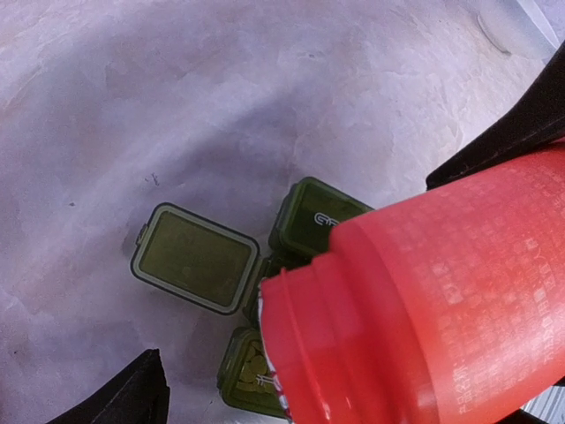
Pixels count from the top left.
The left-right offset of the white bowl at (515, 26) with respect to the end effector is 22.9 centimetres right.
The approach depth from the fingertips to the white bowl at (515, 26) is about 20.5 centimetres.
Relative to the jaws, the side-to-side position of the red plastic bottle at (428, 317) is 1.7 centimetres right.
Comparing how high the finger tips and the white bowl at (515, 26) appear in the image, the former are lower.
